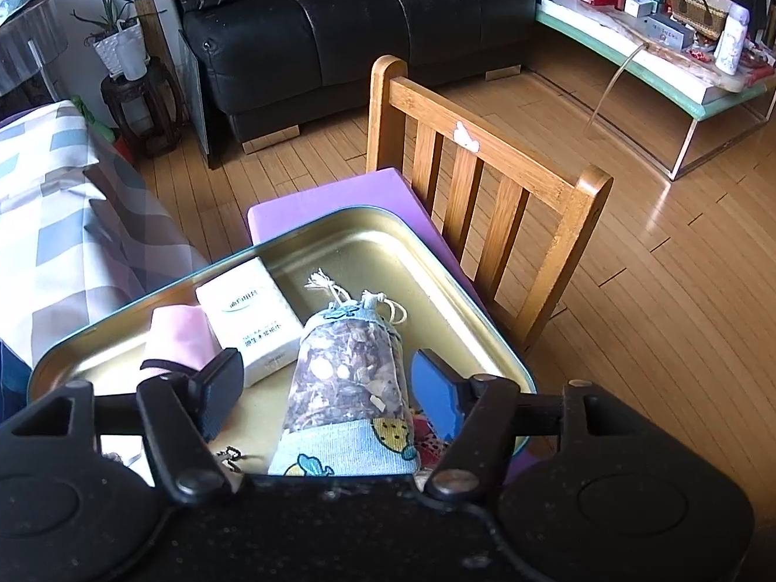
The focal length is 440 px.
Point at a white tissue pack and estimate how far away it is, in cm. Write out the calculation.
Pixel: (248, 314)
Opposite edges: (219, 340), (286, 301)
Span in the image = √((286 − 219)² + (340 − 301)²) = 78 px
Physical span ≈ 4.9 cm
Depth = focal length × physical span ÷ span in the image = 440 × 4.9 ÷ 78 = 27.6 cm
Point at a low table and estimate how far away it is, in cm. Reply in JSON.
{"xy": [658, 46], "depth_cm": 74.2}
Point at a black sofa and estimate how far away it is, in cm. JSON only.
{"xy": [349, 10], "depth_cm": 90.2}
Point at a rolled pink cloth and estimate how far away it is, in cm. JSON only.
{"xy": [179, 339], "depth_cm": 25.1}
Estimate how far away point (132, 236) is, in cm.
50.5
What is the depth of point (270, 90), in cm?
95.5
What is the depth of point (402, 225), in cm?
29.3
